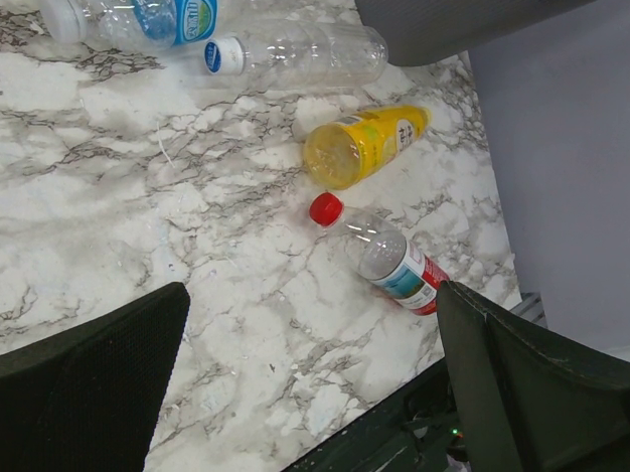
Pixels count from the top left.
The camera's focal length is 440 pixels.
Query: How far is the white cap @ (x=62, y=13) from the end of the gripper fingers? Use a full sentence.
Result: The gap from the gripper tips to the white cap @ (x=62, y=13) is around 27.1 centimetres.
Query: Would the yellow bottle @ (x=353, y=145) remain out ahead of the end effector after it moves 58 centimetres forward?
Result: No
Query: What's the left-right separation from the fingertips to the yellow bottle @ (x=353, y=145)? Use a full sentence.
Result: In the left-right direction, the yellow bottle @ (x=353, y=145) is displaced from the claw by 3.0 centimetres to the right.
